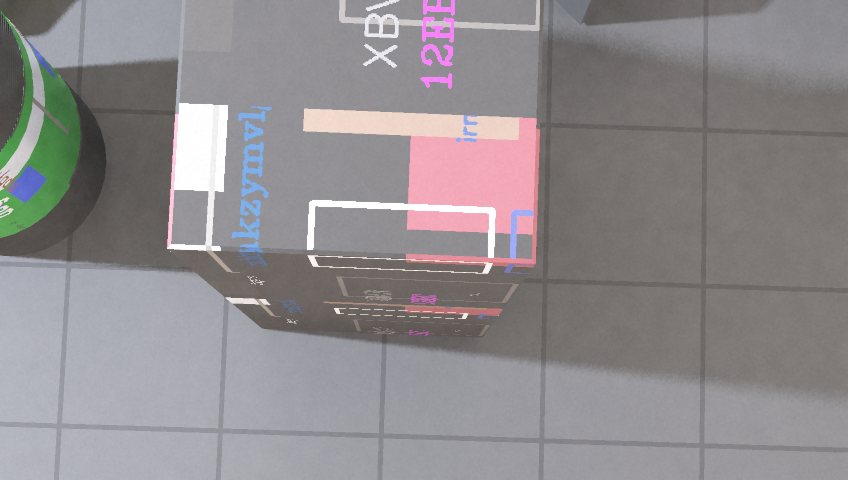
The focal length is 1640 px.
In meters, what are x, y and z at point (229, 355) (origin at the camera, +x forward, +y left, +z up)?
(0.519, 0.061, -0.036)

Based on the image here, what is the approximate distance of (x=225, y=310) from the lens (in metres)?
0.520

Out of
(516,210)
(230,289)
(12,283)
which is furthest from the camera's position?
(12,283)

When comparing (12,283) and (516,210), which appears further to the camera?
(12,283)

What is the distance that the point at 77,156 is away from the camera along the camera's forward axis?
48.2 centimetres

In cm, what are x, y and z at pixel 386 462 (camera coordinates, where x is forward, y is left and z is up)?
(51.5, 1.2, -7.0)

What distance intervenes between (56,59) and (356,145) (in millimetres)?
245

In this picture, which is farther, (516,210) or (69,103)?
(69,103)

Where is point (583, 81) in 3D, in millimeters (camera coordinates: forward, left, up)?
(531, -52, 51)

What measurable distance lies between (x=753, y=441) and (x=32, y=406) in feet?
0.744

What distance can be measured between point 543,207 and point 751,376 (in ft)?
0.278

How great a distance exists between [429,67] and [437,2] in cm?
1.3

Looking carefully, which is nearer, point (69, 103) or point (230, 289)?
point (230, 289)

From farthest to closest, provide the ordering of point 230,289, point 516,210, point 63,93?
point 63,93 → point 230,289 → point 516,210

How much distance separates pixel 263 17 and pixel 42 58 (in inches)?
6.31

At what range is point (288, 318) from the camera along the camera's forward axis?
18.58 inches

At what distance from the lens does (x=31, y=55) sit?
42.9 centimetres

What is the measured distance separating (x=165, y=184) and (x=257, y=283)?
163 mm

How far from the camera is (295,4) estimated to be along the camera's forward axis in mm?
316

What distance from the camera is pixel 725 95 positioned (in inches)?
20.91

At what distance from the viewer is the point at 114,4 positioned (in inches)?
20.96

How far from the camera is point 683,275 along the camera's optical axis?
0.524 meters

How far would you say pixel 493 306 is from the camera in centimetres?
40.6
